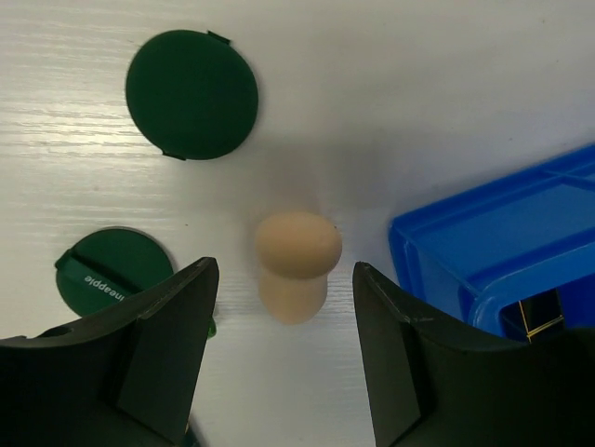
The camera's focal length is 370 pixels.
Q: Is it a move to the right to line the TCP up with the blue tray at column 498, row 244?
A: Yes.
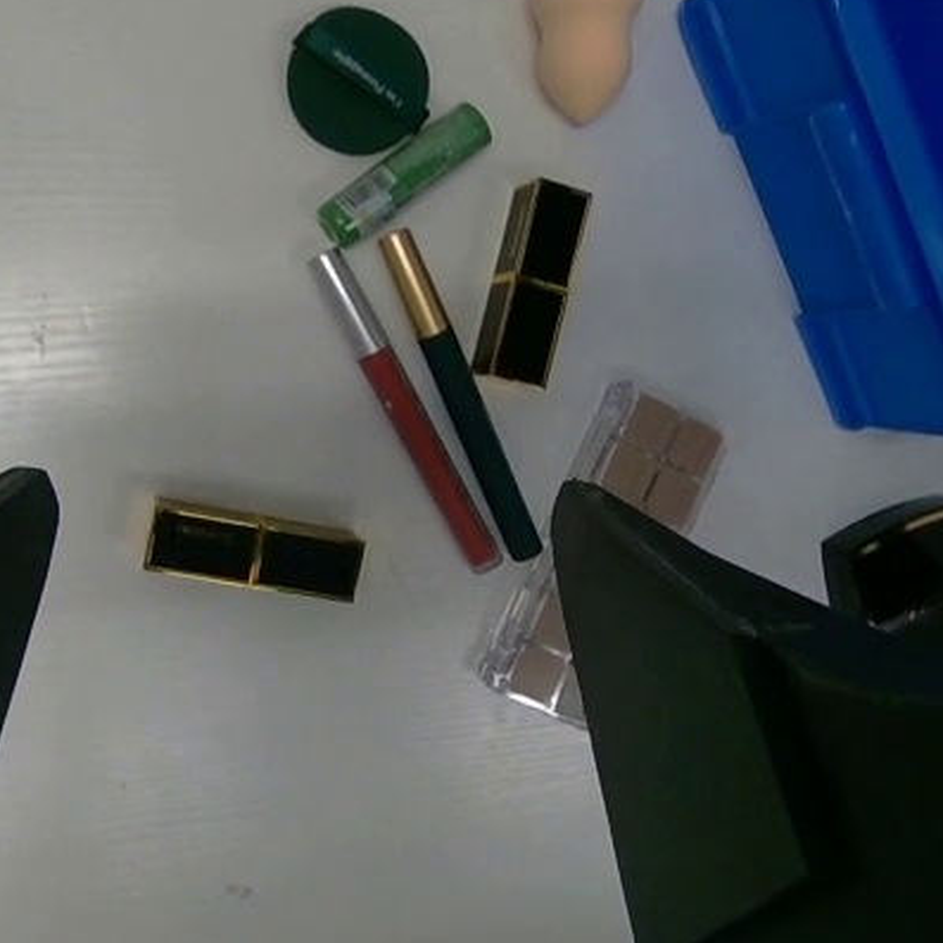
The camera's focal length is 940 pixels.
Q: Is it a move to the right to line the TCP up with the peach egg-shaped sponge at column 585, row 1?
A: Yes.
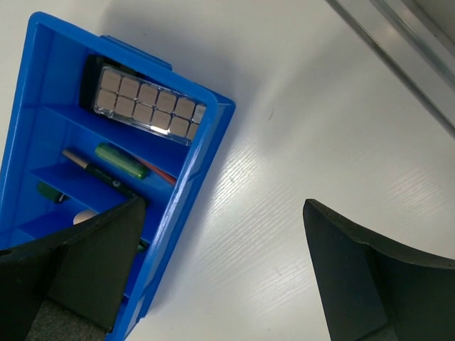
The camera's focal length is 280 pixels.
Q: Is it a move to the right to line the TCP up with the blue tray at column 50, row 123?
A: No.
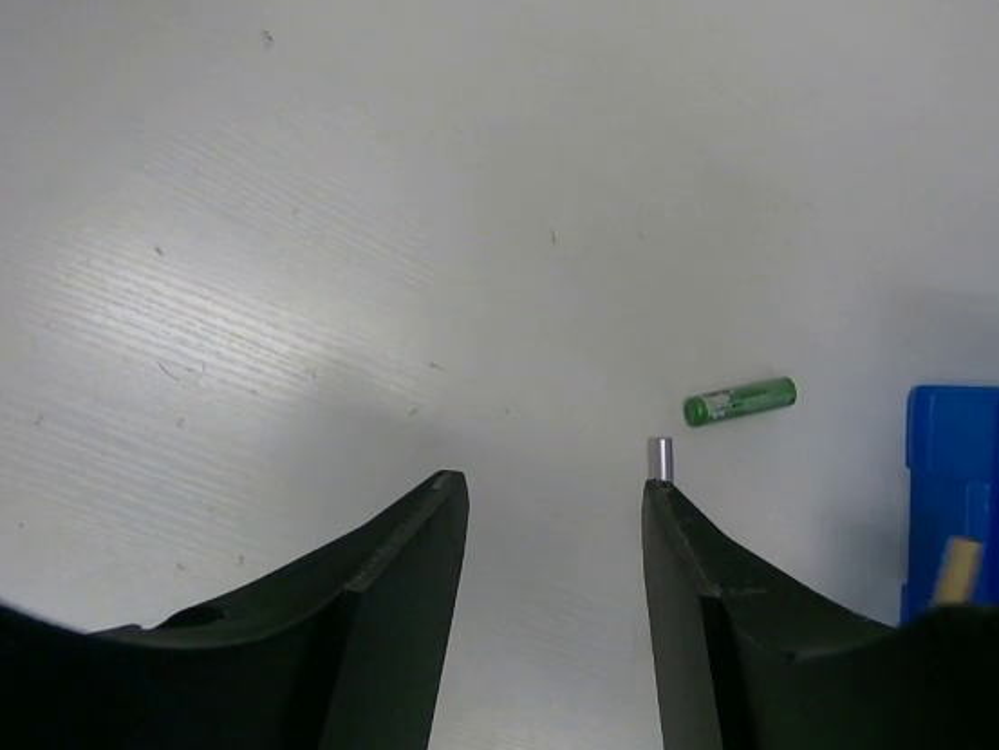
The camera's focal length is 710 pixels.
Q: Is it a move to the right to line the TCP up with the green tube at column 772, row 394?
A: Yes.
